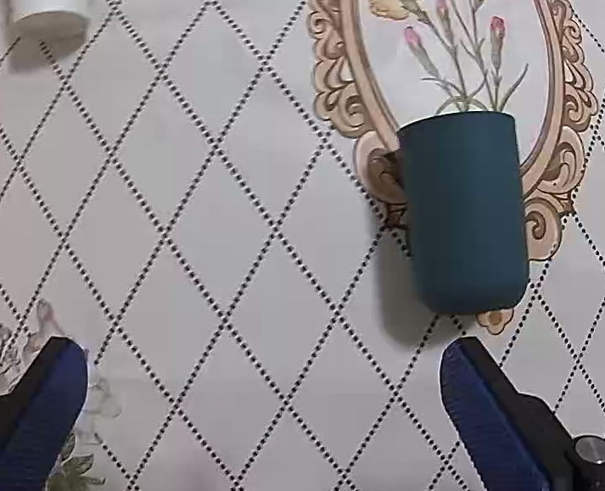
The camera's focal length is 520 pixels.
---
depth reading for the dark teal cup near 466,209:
26.0 centimetres
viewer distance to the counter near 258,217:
31.0 centimetres
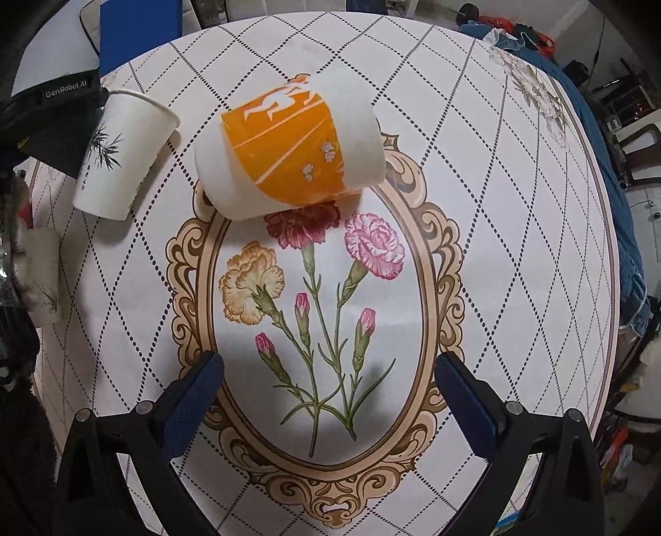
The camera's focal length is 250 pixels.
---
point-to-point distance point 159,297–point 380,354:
15.1 centimetres
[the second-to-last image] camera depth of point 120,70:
31.0 centimetres
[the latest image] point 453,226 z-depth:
15.7 centimetres
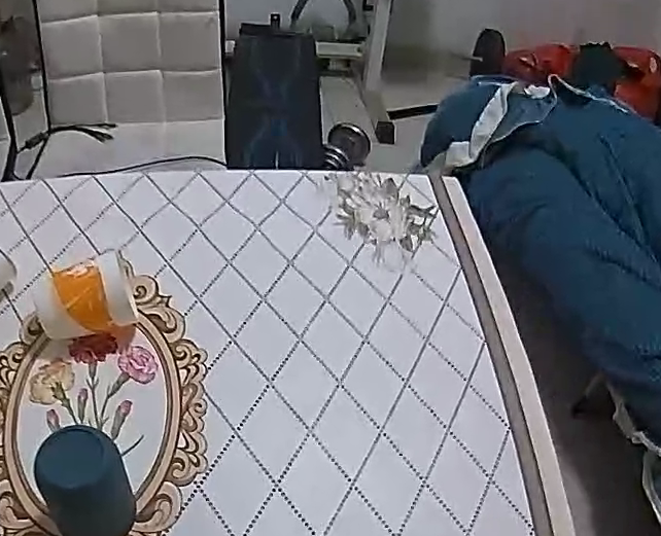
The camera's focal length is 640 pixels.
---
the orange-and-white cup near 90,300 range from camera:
55.2 centimetres
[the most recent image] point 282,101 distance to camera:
188.9 centimetres
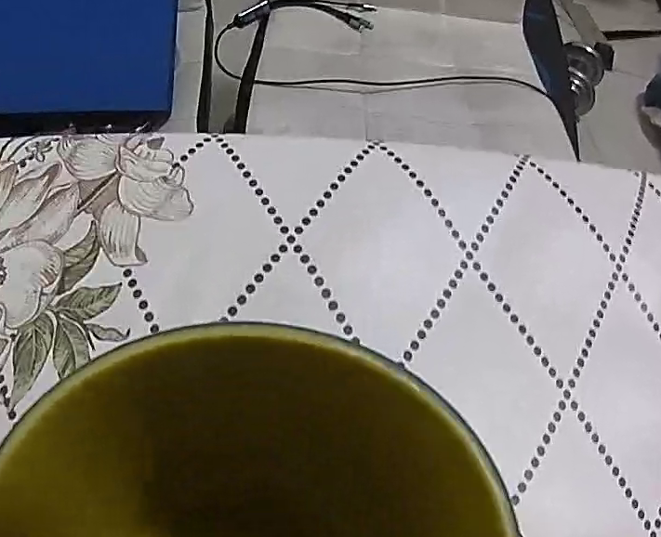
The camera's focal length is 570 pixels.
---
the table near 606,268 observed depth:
21.6 centimetres
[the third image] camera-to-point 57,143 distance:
124.2 centimetres
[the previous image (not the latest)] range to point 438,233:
76.8 centimetres
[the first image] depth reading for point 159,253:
30.5 centimetres
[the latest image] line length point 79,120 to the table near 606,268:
56.8 centimetres
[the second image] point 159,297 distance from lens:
14.5 centimetres
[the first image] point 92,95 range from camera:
30.8 centimetres
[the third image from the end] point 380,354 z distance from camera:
15.2 centimetres
